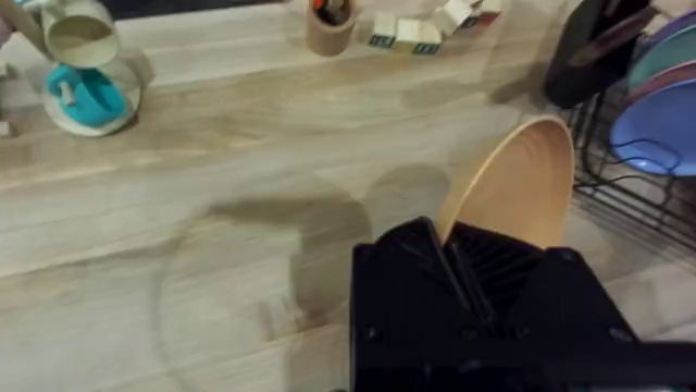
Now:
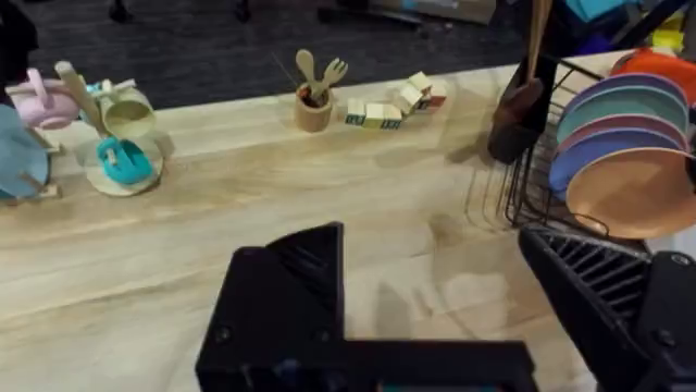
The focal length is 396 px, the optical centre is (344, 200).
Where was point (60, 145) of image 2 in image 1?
[7, 66]
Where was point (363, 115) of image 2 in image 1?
[393, 36]
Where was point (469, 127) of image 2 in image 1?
[521, 56]
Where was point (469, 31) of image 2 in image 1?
out of view
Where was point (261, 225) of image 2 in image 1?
[263, 178]
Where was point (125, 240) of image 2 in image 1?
[99, 192]
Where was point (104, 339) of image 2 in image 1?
[84, 309]
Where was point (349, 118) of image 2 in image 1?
[375, 38]
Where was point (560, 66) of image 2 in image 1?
out of view
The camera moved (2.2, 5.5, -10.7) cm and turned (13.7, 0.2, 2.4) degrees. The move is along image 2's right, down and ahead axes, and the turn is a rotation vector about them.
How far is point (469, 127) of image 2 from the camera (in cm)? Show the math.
In image 1: (521, 56)
Lens distortion: small
With the camera's turn undone = (521, 56) rotated by (-13.7, -0.2, -2.4) degrees = (506, 150)
Shift in x = 506 - 469 = 37 px
Pixels from centre = 506 - 344 = 162 px
Depth = (focal length * move right - pixels from centre * move ahead) / shift = (396 * 2.2 - 162 * (-10.7)) / 37 = (871.2 - (-1733.4)) / 37 = 2604.6 / 37 = 70.4 cm
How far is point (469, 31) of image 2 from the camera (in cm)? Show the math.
In image 1: out of view, so can't triangulate
Estimated depth ~ 204.0 cm
